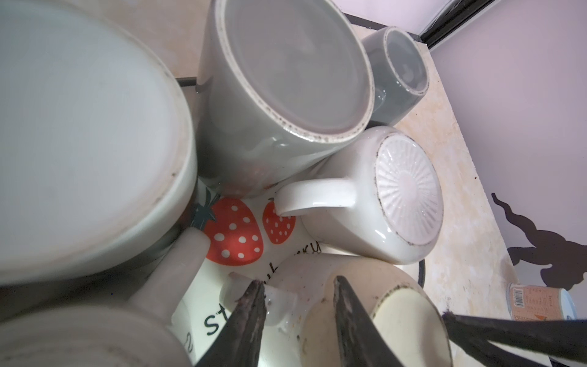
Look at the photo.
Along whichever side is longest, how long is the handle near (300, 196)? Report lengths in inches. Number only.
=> 2.0
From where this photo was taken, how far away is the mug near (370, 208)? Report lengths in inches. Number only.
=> 4.7
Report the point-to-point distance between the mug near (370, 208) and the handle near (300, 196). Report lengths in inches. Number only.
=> 1.6
